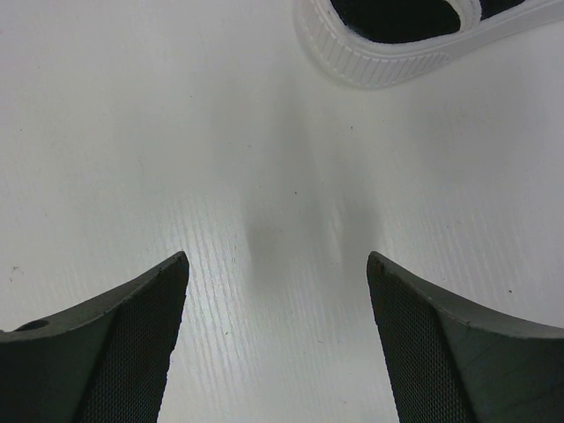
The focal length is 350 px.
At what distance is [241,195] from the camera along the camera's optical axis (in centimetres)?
19.9

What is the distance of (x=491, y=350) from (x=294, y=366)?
15.4cm

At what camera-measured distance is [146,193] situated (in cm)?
20.4

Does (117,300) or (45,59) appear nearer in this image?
(117,300)

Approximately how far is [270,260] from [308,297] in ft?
0.099

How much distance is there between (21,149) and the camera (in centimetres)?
21.2

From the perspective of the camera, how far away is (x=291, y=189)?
19.7 cm

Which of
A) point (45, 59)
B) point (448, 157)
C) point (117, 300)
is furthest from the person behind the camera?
point (45, 59)

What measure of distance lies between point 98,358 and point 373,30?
0.490ft

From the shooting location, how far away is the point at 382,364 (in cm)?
19.3

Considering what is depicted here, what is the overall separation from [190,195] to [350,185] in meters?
0.092

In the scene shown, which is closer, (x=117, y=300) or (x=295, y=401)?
(x=117, y=300)

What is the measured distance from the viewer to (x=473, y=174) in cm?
18.8

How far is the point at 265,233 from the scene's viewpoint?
0.650 feet

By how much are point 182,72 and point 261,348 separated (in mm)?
168

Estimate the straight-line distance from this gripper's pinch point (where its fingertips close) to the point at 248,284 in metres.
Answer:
0.057

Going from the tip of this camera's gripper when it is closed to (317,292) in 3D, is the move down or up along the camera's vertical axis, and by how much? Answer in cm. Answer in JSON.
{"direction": "down", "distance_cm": 2.5}

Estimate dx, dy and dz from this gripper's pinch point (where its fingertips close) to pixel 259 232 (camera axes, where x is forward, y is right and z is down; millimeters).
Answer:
(50, -10, -9)

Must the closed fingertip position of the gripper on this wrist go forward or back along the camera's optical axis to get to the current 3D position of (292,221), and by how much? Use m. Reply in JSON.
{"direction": "forward", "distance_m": 0.048}

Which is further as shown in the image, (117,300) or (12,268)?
(12,268)

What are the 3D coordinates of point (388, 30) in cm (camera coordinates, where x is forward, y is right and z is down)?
(14.1, 4.4, -7.5)

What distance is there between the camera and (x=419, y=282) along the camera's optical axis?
106mm

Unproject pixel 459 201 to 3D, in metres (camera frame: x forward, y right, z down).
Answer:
(0.188, 0.099, -0.006)

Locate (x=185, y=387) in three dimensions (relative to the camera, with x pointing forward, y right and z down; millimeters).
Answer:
(203, -57, 104)

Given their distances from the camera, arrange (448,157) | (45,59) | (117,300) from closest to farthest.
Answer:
(117,300)
(448,157)
(45,59)

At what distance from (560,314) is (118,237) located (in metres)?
0.253

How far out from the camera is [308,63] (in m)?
0.195
